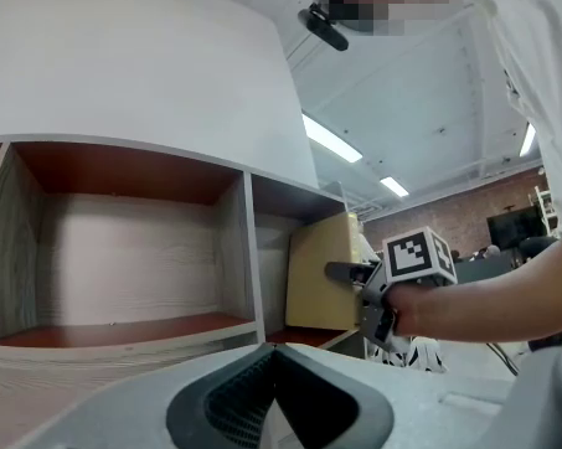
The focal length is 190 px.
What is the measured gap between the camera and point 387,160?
3.070 m

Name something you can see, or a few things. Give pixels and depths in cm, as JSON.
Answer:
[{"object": "shelf", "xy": [112, 337], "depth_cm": 13.0}, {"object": "book", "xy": [321, 273], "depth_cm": 36.0}]

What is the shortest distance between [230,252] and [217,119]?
359 mm

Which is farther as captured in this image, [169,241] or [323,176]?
[323,176]

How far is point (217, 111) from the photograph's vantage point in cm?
44.8

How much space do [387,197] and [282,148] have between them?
15.590 ft

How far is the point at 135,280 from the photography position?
0.772 ft

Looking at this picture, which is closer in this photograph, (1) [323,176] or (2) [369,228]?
(1) [323,176]

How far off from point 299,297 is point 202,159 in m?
0.316

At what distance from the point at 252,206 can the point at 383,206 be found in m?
5.183

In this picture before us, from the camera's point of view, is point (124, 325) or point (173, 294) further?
point (173, 294)

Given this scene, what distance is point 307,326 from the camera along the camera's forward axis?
33.6 centimetres

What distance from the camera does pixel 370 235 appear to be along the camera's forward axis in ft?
15.700

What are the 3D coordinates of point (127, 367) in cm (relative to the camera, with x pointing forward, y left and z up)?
(17.6, 22.9, -20.3)

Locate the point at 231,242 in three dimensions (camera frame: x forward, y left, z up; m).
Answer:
(0.272, 0.074, -0.026)

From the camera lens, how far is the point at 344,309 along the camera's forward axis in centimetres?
29.5

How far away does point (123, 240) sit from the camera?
24.1 centimetres

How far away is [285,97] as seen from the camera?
690mm
